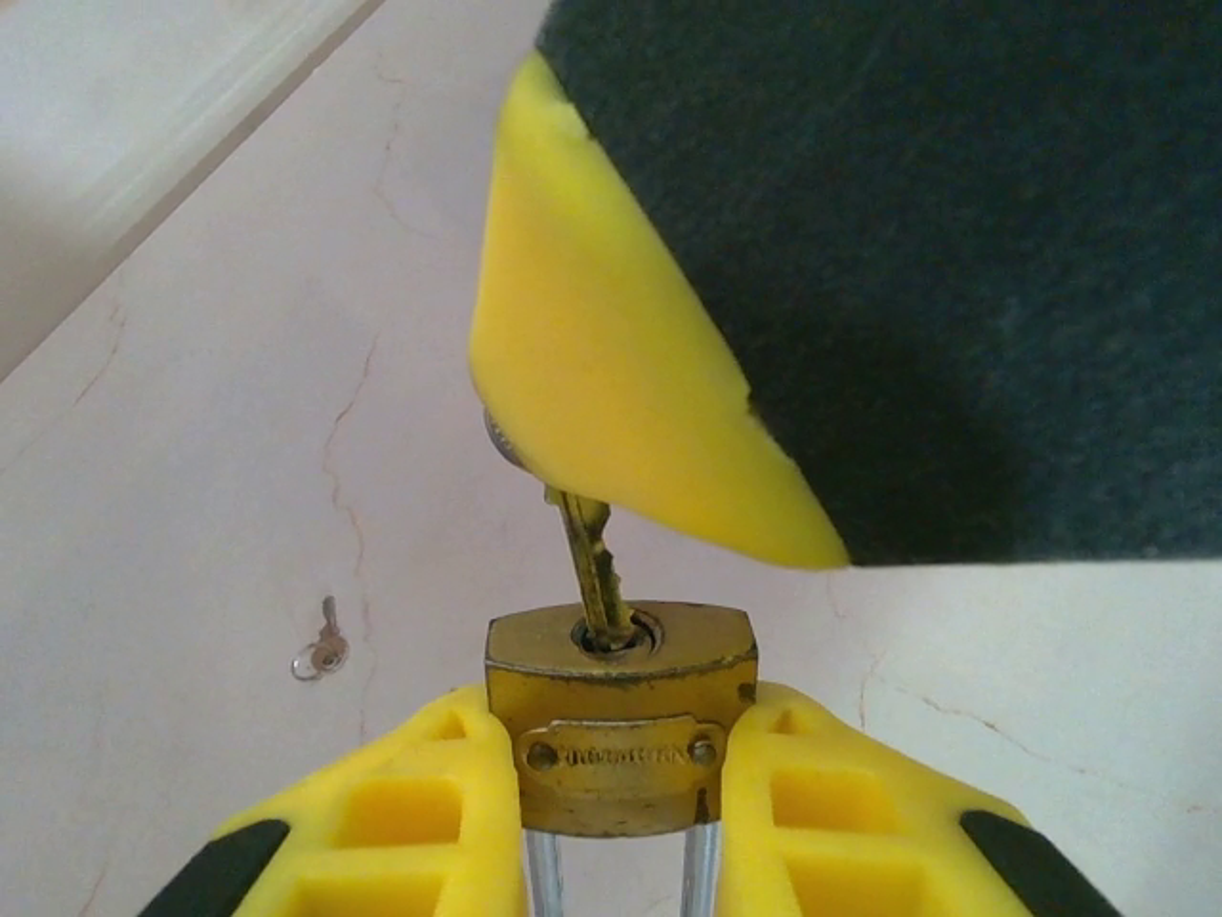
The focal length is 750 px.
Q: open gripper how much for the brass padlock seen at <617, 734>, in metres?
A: 0.026
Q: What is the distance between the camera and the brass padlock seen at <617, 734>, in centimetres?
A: 8.1
